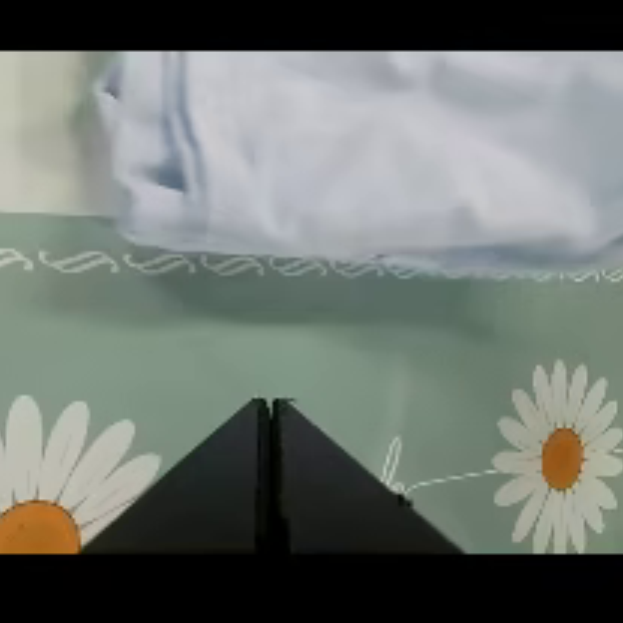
Guess how far point (534, 184) is from the lens. (in centimeters) 41.4
Is point (534, 103) nearer the camera than point (130, 229), or is it the reverse? point (130, 229)
Where along the depth axis is point (73, 336), counting from the camera? (in centimeters) 28.0
Checking: how far is point (310, 148) from my camera right now? (in centimeters) 34.0
Give the 3D distance separating point (534, 103) and point (615, 522). (in centimeters) 26.2
Can you tell how far point (615, 522) is from the camera? (in centimeters) 45.8
Point (405, 417) — depth? (in centimeters) 36.9
